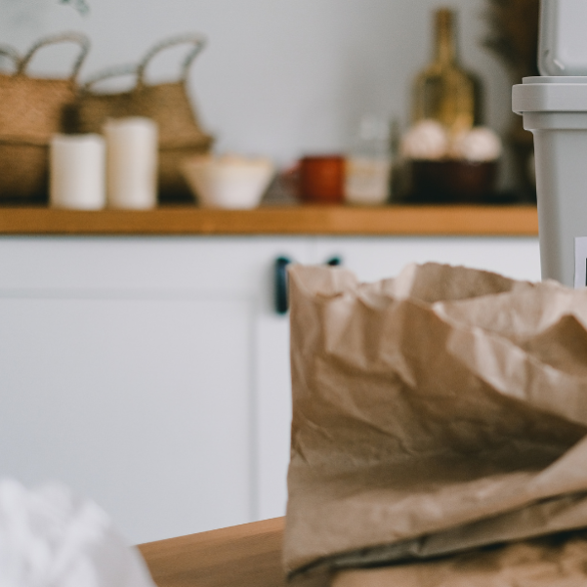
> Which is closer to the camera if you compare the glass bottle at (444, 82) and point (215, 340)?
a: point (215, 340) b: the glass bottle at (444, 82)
a
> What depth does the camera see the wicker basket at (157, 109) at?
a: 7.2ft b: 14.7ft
a
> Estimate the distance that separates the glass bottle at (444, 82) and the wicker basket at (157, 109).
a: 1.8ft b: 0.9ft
a
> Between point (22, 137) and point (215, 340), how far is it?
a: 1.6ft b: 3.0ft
a
